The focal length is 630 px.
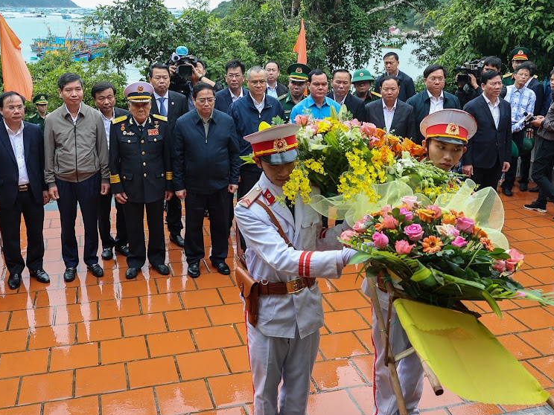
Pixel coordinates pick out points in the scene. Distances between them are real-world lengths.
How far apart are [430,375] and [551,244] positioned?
4687mm

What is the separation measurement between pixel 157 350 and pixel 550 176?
214 inches

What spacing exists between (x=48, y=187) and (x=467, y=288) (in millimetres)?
4162

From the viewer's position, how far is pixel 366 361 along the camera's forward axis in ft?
13.0

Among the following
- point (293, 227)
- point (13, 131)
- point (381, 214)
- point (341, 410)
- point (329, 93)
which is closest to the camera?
point (381, 214)

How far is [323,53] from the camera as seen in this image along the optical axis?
11472mm

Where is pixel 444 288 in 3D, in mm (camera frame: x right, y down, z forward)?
(598, 289, 2239)

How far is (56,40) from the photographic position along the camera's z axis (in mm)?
10746

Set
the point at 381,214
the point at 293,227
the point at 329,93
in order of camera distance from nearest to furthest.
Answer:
1. the point at 381,214
2. the point at 293,227
3. the point at 329,93

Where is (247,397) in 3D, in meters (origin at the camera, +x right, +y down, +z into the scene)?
(-0.17, 1.09, 3.59)

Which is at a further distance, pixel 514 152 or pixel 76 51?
pixel 76 51

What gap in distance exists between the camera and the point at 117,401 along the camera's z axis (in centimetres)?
358

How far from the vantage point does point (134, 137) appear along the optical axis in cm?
533

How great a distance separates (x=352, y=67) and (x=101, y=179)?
8352 mm

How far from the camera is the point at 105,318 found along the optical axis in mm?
4677

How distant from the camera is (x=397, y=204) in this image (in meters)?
2.51

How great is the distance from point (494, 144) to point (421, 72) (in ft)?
26.4

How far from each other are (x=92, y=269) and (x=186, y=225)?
2.99 feet

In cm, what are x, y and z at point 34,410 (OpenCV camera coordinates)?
(-135, 113, 349)

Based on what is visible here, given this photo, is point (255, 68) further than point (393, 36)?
No

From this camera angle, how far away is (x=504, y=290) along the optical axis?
2.11 metres

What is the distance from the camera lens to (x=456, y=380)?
2.05m

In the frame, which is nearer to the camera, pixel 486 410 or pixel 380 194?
pixel 380 194
